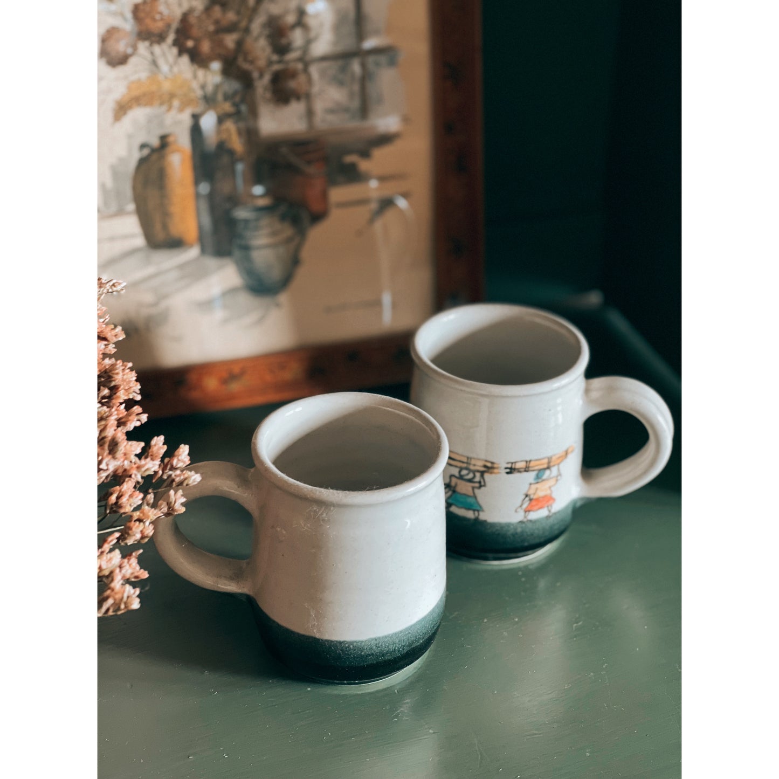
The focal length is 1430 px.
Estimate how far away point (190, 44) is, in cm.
71.3
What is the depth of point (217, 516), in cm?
72.4
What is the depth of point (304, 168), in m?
0.754
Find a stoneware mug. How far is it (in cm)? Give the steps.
Location: (334, 535)
Edges: (332, 680), (336, 393)
Span in pixels = √((336 - 332)² + (680 - 393)²) = 287 px
Actual span ≈ 12.3 cm
Distance from the camera = focal length · actual span / span in pixels = 1430 · 12.3 / 287 = 61.3 cm
